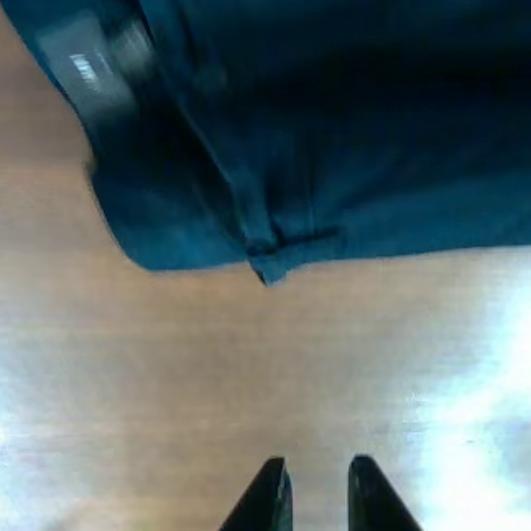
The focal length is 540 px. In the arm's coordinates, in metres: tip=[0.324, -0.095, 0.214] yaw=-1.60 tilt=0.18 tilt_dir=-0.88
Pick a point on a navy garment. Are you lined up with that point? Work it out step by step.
Navy garment: pixel (350, 127)
Where the gripper would land: (269, 226)
Error right in the picture: about 0.039 m
Error up in the picture: about 0.055 m
Picture right, in the arm's axes = (cos(yaw), sin(yaw)) = (cos(-1.60), sin(-1.60)) = (-0.029, -1.000)
Picture up, in the arm's axes = (-sin(yaw), cos(yaw)) = (1.000, -0.029)
Move = error right * picture right + error up * picture up = 0.039 * (-0.029, -1.000) + 0.055 * (1.000, -0.029) = (0.054, -0.041) m
Target = tip + move = (0.324, -0.095) + (0.054, -0.041) = (0.378, -0.136) m
Distance to move = sqrt(0.054^2 + (-0.041)^2) = 0.068 m
Lined up (within 0.02 m)? 0.068 >= 0.02, so no
